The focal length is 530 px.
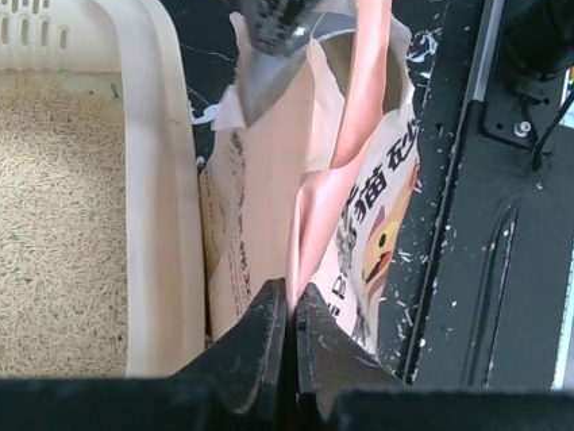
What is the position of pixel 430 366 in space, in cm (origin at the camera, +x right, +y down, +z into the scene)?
(11.6, 12.2, 42.1)

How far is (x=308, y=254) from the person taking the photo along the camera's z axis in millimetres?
142

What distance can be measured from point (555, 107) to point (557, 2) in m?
0.111

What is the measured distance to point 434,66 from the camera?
0.489 m

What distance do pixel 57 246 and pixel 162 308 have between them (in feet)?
0.490

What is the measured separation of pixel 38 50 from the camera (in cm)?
34.6

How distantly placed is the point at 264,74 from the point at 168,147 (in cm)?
12.4

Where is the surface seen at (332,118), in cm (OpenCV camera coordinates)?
(1.5, -3.1, 16.9)

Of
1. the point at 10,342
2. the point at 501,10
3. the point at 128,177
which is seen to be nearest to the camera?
the point at 128,177

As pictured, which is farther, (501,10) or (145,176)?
(501,10)

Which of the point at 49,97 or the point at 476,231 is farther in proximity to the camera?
the point at 476,231

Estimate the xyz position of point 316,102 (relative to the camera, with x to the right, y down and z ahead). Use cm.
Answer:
(1.0, -3.6, 16.8)

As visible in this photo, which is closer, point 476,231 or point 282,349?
point 282,349

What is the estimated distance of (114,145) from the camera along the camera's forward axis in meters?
0.415

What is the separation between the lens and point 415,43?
482mm

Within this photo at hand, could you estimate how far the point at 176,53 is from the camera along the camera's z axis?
35.7cm

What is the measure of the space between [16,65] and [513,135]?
1.314ft

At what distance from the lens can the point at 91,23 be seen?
1.127ft

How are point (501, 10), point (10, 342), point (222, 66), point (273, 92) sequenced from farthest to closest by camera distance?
1. point (501, 10)
2. point (222, 66)
3. point (10, 342)
4. point (273, 92)

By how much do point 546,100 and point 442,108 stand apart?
0.095 metres

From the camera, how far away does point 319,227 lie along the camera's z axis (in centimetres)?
14.4

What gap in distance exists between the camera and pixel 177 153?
1.088ft

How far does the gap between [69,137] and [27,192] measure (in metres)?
0.053
